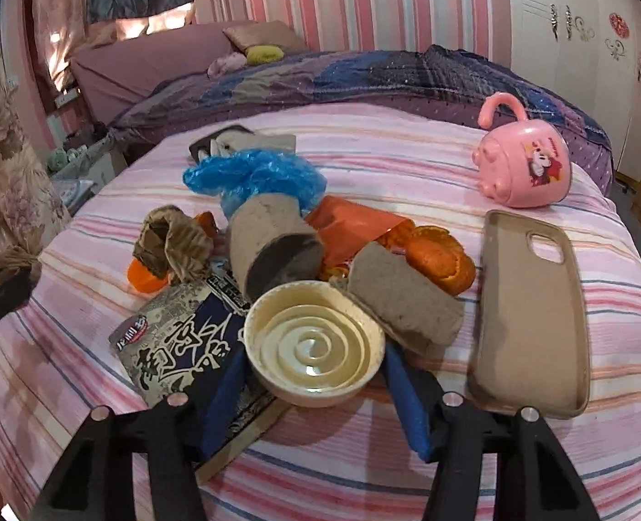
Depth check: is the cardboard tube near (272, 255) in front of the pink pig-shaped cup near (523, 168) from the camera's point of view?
yes

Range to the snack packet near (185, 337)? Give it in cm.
approx. 13.1 cm

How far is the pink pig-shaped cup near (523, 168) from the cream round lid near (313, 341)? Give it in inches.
approx. 7.7 in

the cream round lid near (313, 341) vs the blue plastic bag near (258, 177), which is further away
the blue plastic bag

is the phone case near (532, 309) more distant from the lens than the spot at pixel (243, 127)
no

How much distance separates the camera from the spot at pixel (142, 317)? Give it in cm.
approx. 14.3 cm

